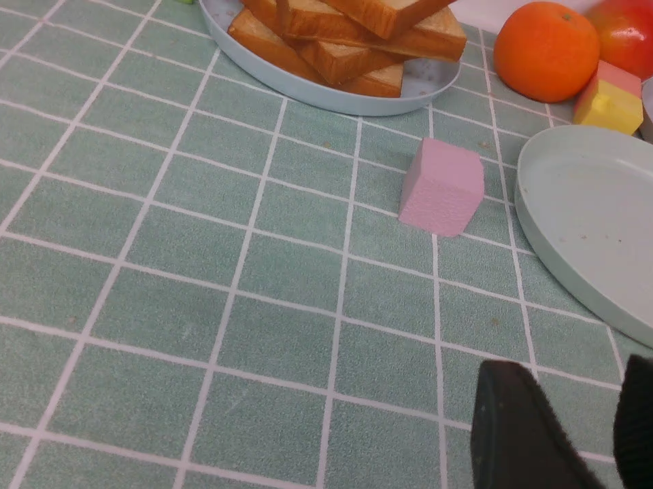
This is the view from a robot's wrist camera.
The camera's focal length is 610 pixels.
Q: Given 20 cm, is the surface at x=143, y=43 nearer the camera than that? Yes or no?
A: No
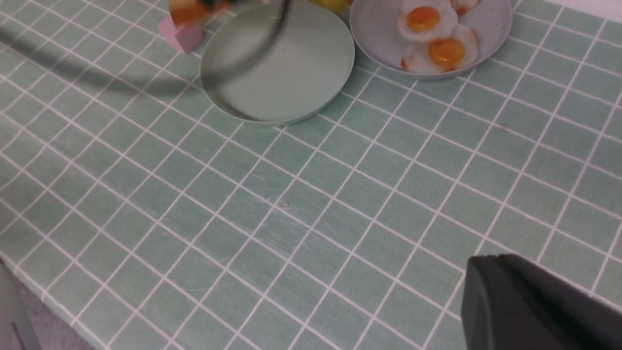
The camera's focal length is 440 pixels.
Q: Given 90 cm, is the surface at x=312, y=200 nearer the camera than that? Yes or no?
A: Yes
